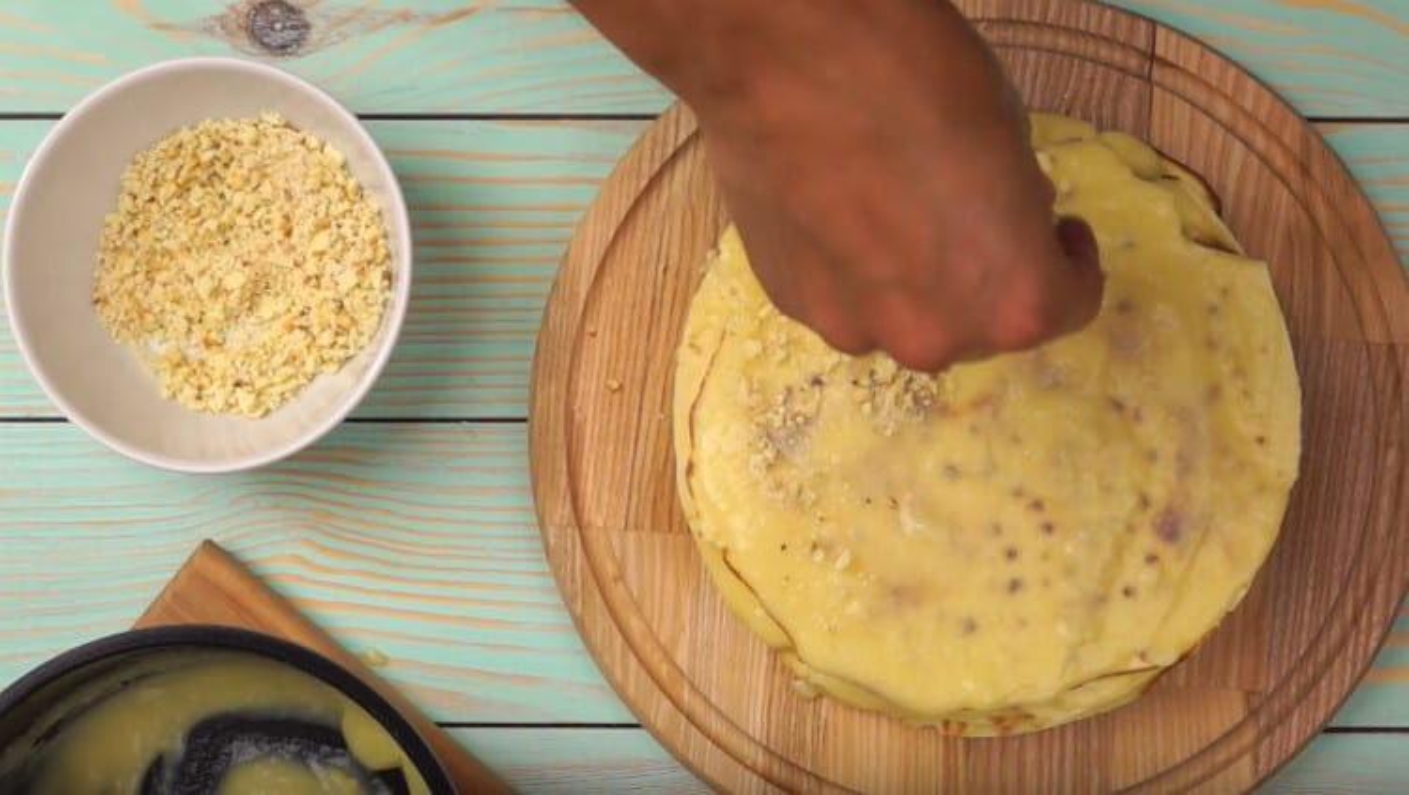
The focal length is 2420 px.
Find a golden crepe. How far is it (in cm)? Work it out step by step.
Pixel: (1002, 472)
Edges: (714, 579), (1289, 365)
Size in the image = sqrt((1289 - 714)**2 + (579 - 365)**2) = 614 px
True size ~ 21.4 cm
Depth = focal length * true size / size in the image = 2420 * 21.4 / 614 = 84.3 cm
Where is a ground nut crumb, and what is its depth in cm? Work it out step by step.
Pixel: (241, 265)
Edges: (192, 408), (290, 126)
Size in the image = sqrt((290 - 192)**2 + (408 - 126)**2) = 299 px
True size ~ 11.4 cm
Depth = focal length * true size / size in the image = 2420 * 11.4 / 299 = 92.3 cm
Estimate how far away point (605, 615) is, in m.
0.899
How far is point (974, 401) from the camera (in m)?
0.842
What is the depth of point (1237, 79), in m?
0.899
